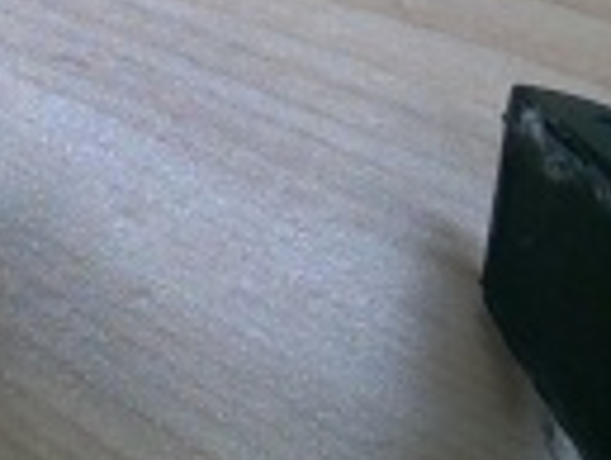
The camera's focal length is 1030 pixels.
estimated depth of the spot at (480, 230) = 116 millimetres.
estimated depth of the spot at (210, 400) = 104 millimetres.
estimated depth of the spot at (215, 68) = 120 millimetres.
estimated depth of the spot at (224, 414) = 104 millimetres.
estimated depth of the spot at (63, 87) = 116 millimetres.
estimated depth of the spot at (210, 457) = 102 millimetres.
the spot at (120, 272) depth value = 108 millimetres.
